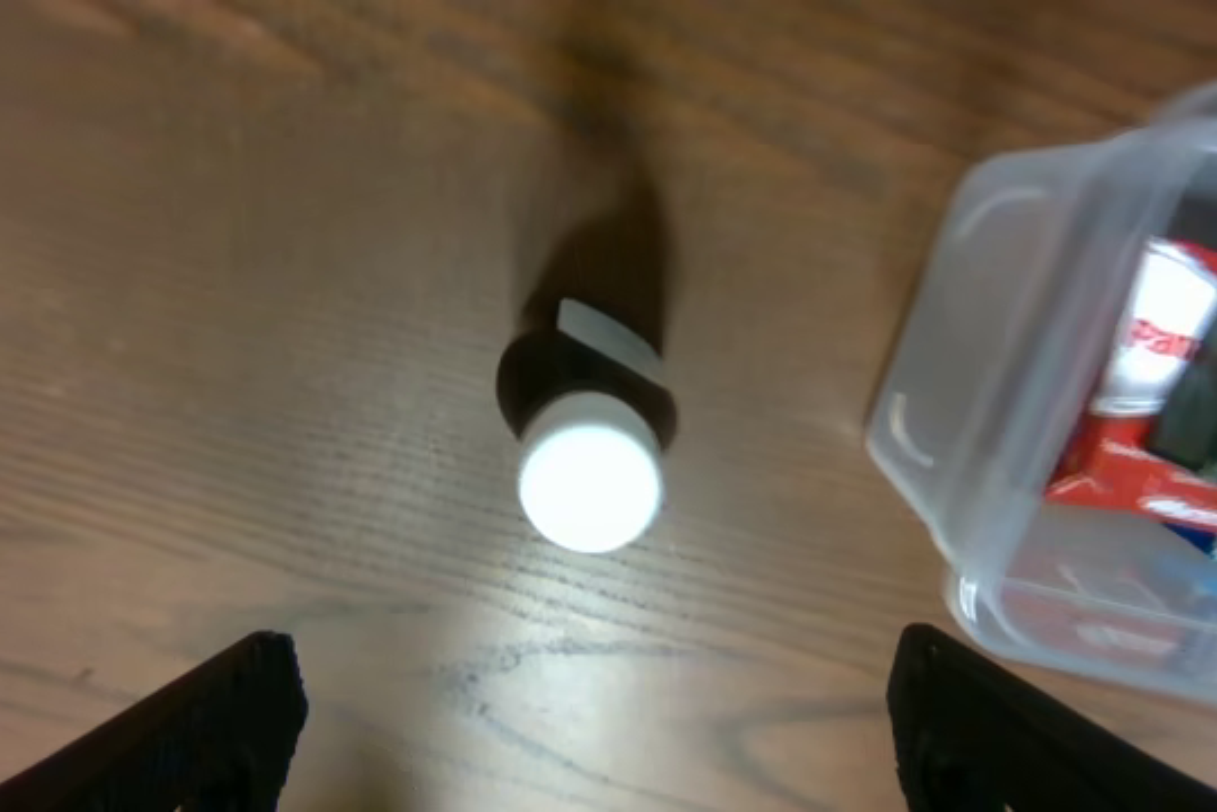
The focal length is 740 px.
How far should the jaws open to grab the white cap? A grasp on the white cap requires a jaw opening of about 28 mm.
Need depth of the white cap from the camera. The distance between the lens and the white cap is 149 mm.
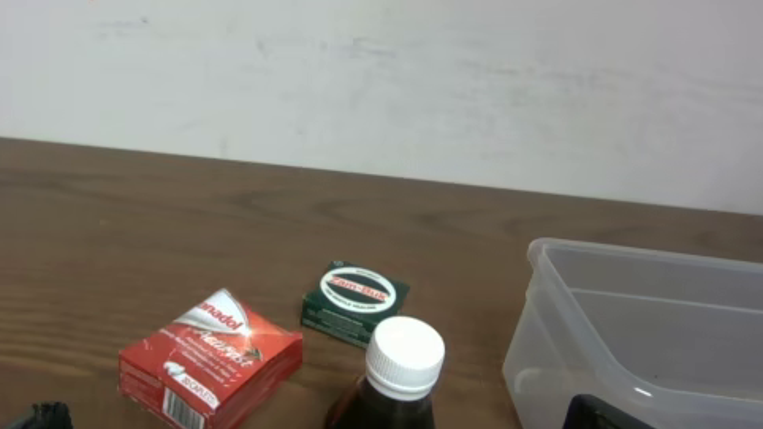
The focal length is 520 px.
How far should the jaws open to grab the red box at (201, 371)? A grasp on the red box at (201, 371) requires a jaw opening of about 81 mm.
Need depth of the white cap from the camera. The distance between the lens and the white cap is 204 mm.
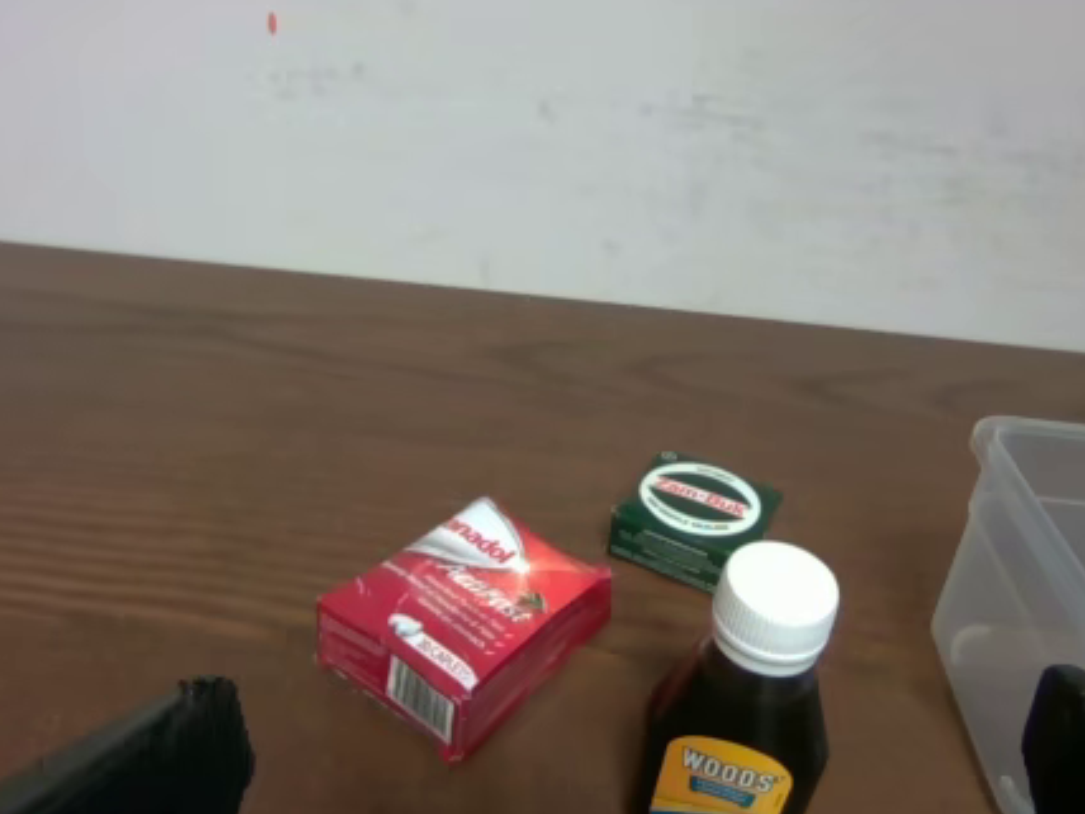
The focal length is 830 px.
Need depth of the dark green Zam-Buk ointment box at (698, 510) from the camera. The distance between the lens and the dark green Zam-Buk ointment box at (698, 510) is 371 mm.
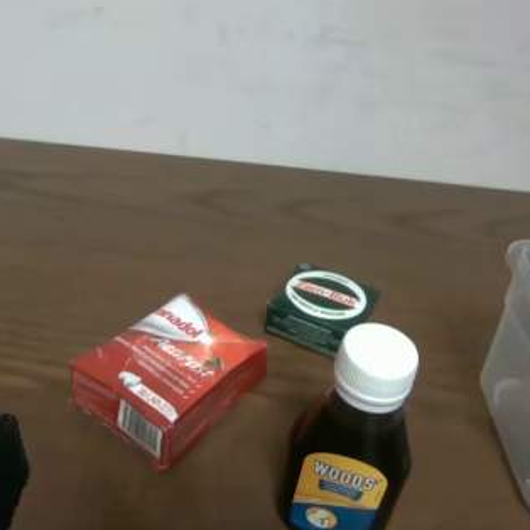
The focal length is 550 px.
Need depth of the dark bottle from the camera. The distance between the lens and the dark bottle is 221 mm.
